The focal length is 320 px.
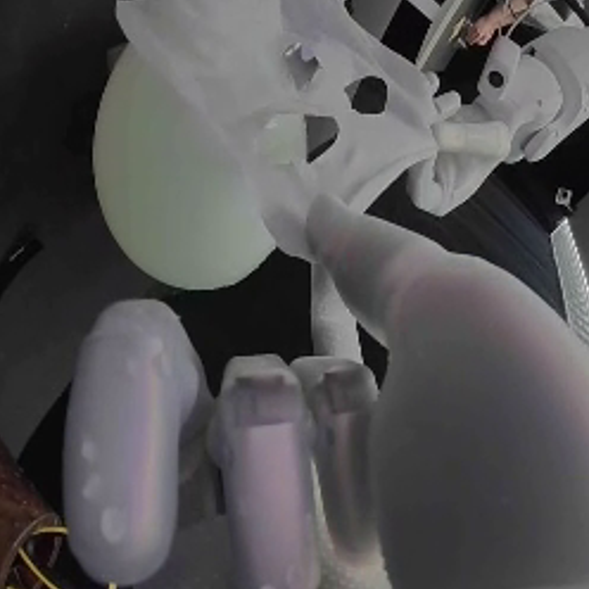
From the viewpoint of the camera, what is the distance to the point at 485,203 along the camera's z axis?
1.890 m

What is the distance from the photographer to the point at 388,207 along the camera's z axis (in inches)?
52.50

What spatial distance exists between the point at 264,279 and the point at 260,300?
2.47 inches

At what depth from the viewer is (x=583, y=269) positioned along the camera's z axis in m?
1.634

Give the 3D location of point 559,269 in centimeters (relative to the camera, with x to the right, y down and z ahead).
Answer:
(206.9, -20.6, 193.5)

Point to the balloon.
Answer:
(176, 186)

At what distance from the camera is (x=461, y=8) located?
3.647ft

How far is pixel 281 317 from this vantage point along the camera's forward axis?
88.9 centimetres

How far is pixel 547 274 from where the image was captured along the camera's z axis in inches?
70.38

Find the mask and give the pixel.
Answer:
[274,65]

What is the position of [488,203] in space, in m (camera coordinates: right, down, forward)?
(1.312, -0.546, 1.910)

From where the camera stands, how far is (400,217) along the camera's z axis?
1344mm

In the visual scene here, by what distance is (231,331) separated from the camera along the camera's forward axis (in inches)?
31.94
